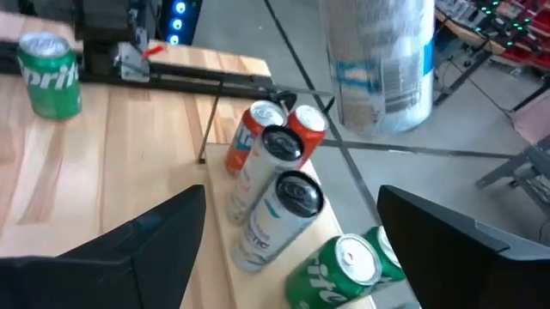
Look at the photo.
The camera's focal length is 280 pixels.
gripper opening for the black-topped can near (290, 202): 5.2 centimetres
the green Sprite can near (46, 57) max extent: 12.5 centimetres
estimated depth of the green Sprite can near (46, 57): 37.4 centimetres
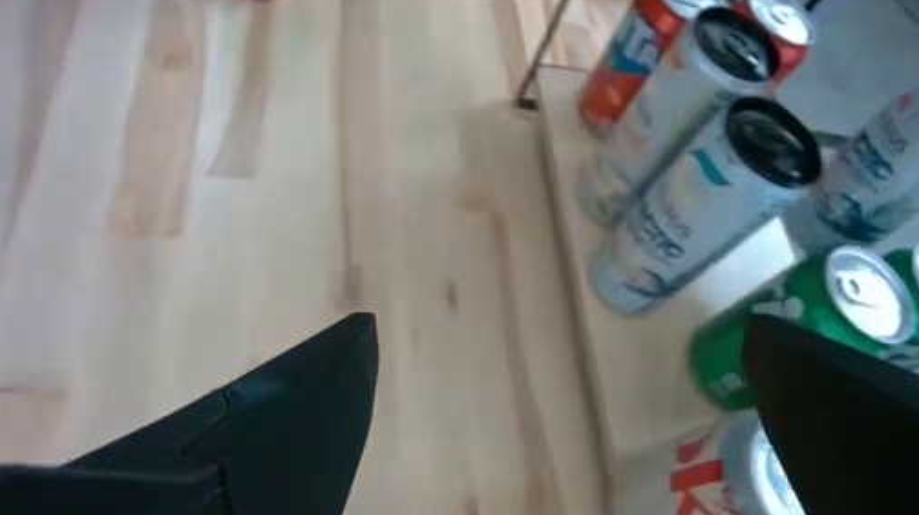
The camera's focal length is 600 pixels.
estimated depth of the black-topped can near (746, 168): 26.8 centimetres
